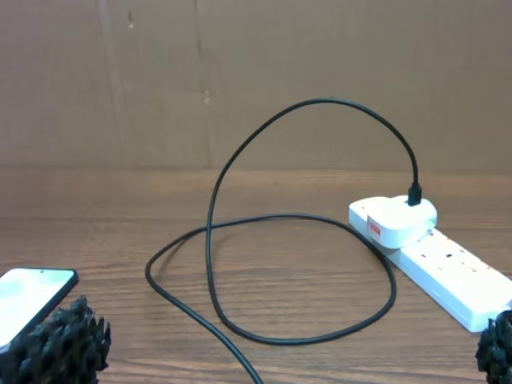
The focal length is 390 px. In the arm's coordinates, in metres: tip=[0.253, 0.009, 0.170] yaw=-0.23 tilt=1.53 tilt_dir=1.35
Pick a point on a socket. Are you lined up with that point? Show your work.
Socket: at (434, 257)
Going straight down, the gripper lands: below the picture
Offset right in the picture: about 0.122 m
Offset up in the picture: about 0.240 m
Picture right, in the arm's axes = (cos(yaw), sin(yaw)) = (cos(-0.23), sin(-0.23)) = (0.974, -0.228)
Picture up, in the arm's axes = (-sin(yaw), cos(yaw)) = (0.228, 0.974)
Move = offset right * picture right + offset up * picture up = 0.122 * (0.974, -0.228) + 0.240 * (0.228, 0.974) = (0.174, 0.206) m
New position = tip + move = (0.253, 0.009) + (0.174, 0.206) = (0.427, 0.215) m
Length of the move = sqrt(0.174^2 + 0.206^2) = 0.270 m
Lined up (within 0.02 m)? 0.270 >= 0.02, so no
